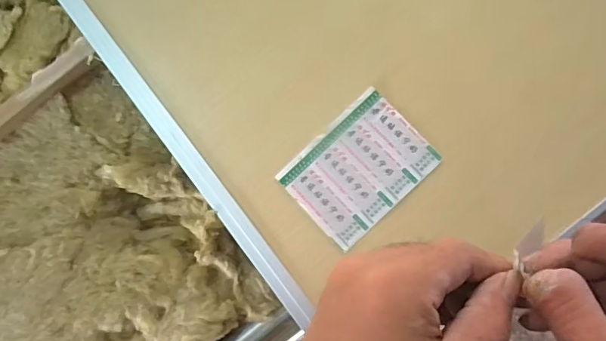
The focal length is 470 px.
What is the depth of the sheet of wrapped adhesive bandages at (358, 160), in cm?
36.2
